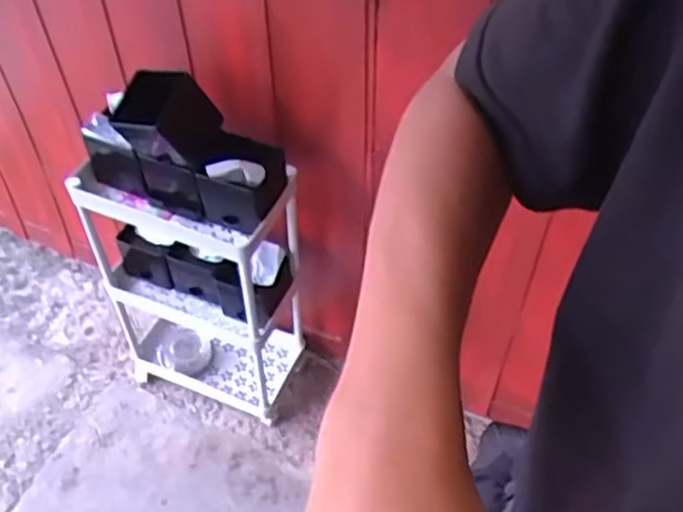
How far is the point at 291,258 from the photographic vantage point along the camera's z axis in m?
1.42

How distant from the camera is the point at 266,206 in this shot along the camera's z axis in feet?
4.05

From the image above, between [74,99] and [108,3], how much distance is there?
31.9 centimetres

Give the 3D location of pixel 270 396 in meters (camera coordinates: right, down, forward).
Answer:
(-0.159, 0.316, 1.621)

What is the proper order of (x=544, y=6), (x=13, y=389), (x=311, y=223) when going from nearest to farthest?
(x=544, y=6) < (x=311, y=223) < (x=13, y=389)

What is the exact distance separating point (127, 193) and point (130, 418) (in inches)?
23.68

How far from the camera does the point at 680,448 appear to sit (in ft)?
0.78

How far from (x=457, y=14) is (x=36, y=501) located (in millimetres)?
1266

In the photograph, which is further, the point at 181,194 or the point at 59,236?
the point at 59,236

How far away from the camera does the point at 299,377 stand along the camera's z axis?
167.8 cm

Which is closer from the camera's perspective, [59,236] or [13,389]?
[13,389]

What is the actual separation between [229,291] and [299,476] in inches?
17.37

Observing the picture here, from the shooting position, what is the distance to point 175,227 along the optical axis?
4.006 feet

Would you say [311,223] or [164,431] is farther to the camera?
[164,431]

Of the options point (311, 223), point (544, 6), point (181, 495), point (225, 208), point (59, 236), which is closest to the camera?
point (544, 6)

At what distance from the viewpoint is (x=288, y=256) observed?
140.9 cm

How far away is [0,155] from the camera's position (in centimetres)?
182.4

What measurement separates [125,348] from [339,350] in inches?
20.56

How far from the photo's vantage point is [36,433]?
161.2 centimetres

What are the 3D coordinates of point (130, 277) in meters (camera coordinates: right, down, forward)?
(-0.424, 0.042, 1.451)

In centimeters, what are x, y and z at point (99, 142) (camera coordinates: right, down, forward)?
(-42.1, -19.8, 125.7)

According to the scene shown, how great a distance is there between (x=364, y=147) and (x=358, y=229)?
0.23 metres

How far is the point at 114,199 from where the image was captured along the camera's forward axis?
49.37 inches
